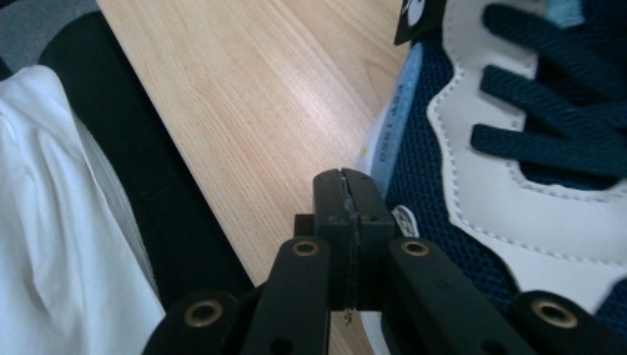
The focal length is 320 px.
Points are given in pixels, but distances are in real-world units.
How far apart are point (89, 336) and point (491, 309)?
0.213 m

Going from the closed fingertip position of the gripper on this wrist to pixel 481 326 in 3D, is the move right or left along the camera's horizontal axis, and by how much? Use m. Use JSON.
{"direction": "right", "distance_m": 0.018}

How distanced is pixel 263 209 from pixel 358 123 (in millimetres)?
58

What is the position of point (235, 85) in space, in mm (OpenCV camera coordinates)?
(-39, -48, 164)

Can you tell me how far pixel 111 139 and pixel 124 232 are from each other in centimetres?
8.3

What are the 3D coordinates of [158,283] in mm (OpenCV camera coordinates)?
(-99, 68, 207)

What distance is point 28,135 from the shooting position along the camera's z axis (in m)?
0.215

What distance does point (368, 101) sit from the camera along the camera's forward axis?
0.496 feet

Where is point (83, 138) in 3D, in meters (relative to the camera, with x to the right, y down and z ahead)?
(-0.168, -0.029, 0.234)

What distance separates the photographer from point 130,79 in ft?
0.863

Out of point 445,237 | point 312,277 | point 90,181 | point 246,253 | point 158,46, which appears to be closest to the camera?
point 312,277

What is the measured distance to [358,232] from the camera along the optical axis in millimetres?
79

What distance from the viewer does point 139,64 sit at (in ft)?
0.583

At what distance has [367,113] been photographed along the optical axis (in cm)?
14.9

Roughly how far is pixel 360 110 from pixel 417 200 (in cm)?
5.6

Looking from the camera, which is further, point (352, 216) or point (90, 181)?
point (90, 181)

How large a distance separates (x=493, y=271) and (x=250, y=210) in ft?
0.308

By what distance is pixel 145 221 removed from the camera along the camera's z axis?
22.2 centimetres

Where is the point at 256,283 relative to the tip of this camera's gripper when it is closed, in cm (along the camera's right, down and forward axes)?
(-3.1, 3.4, 1.7)

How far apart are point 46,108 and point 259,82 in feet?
0.674

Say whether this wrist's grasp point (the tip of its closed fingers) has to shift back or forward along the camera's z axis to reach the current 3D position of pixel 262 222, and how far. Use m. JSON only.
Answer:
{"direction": "forward", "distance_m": 0.025}

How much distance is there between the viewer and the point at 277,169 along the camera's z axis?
0.145 meters

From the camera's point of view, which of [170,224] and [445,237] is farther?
[170,224]

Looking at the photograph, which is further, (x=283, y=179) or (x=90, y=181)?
(x=90, y=181)

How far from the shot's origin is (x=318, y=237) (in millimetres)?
80

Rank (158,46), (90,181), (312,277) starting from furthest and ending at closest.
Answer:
1. (90,181)
2. (158,46)
3. (312,277)

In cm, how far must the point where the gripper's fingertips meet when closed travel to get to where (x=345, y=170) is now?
1.1
